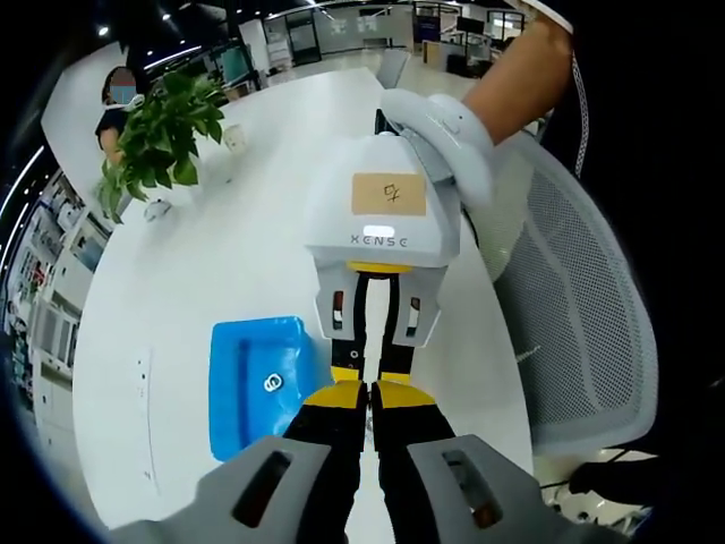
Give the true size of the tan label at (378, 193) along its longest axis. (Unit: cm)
About 2.6 cm.
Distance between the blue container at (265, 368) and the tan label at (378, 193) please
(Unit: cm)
Just about 26.8 cm.
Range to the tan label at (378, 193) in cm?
Maybe 8.0 cm.
